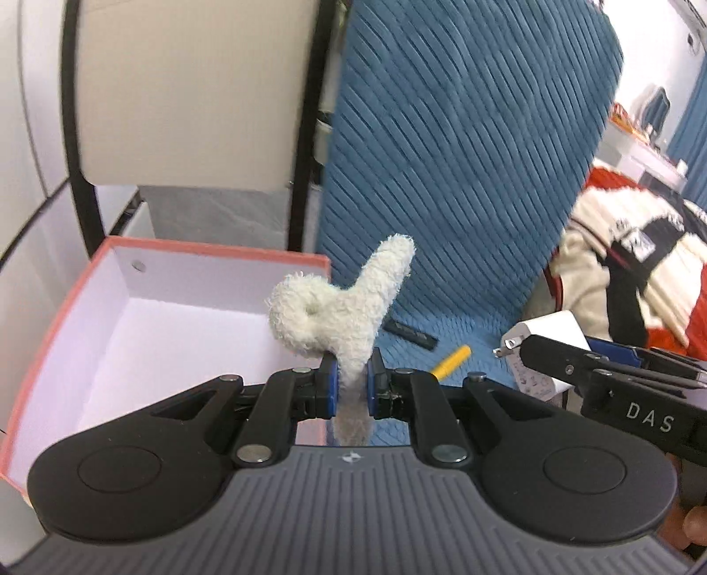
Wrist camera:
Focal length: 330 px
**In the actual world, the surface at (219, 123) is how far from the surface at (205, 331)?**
around 11.0 inches

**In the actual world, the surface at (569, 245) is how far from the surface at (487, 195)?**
around 7.9 inches

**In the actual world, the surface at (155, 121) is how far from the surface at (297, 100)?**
around 7.0 inches

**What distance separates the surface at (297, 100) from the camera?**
around 13.0 inches

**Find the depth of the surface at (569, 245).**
around 18.5 inches

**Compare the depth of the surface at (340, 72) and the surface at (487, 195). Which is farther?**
the surface at (487, 195)

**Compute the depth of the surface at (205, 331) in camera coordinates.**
around 17.2 inches

